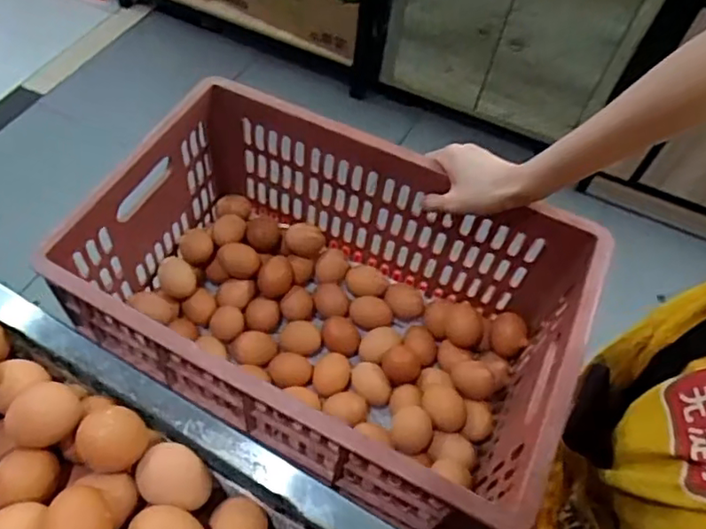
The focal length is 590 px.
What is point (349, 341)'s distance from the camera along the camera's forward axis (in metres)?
0.735

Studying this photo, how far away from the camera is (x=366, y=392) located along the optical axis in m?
0.698

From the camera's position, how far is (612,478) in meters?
0.496

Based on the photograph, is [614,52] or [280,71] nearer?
[614,52]

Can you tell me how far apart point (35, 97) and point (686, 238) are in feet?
6.004

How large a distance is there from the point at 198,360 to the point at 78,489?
0.458ft

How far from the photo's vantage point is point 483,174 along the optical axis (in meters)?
0.575

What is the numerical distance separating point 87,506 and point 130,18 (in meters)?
2.107

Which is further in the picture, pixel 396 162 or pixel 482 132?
pixel 482 132

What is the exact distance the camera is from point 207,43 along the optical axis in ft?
6.568

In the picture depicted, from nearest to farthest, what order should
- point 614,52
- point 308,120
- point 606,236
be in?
1. point 606,236
2. point 308,120
3. point 614,52

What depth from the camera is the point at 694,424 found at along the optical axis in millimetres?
430

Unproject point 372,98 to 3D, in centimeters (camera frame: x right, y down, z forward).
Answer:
(6.1, -52.0, 183.6)

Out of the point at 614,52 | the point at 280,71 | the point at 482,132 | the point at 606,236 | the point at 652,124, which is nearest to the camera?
the point at 652,124

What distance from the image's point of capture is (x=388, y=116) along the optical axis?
5.979 ft

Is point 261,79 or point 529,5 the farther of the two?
point 261,79

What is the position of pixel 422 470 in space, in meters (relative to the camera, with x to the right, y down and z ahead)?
(0.049, 0.150, 0.446)

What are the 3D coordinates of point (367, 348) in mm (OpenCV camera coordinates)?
(16, 102, 733)

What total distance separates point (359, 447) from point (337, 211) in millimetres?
346

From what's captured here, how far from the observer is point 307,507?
463 mm

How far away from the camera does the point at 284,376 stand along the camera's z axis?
2.268 ft

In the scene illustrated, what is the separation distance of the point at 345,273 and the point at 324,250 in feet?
0.137

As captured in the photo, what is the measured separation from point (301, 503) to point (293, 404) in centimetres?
7.5
